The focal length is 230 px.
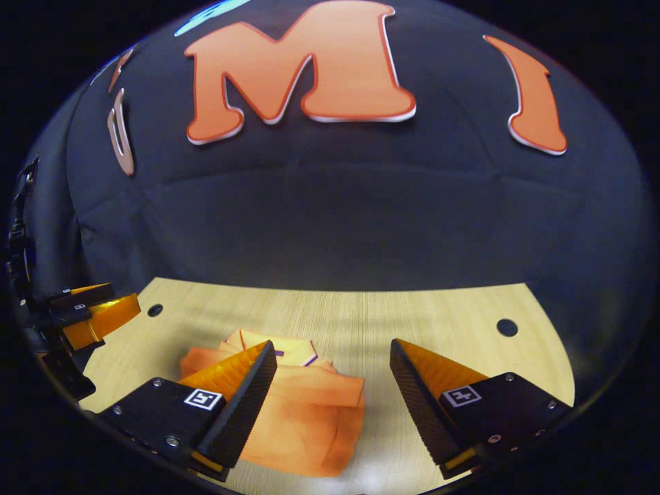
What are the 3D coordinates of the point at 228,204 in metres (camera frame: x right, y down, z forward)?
(-0.184, -0.090, 0.364)

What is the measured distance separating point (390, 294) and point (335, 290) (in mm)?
127

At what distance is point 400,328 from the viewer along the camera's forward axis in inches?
15.30

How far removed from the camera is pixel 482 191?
0.276 m

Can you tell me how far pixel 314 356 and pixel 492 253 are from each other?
40.4 centimetres

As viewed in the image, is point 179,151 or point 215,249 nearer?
point 179,151

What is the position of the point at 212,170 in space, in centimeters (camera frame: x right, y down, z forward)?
(-20.1, -15.2, 31.8)

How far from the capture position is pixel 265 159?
297 mm

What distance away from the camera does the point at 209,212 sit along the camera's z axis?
383 mm

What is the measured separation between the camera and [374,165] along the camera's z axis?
0.285 meters

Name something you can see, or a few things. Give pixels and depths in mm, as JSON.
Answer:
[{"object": "folded shirt", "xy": [299, 412], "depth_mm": 228}]

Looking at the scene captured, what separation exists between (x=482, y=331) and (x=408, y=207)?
33.1 centimetres

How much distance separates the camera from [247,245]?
427 mm

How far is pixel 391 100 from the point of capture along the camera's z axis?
8.31 inches

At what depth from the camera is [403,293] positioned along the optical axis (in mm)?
471

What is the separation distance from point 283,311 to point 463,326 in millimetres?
389

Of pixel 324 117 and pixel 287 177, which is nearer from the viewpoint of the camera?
pixel 324 117

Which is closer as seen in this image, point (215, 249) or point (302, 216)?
point (302, 216)
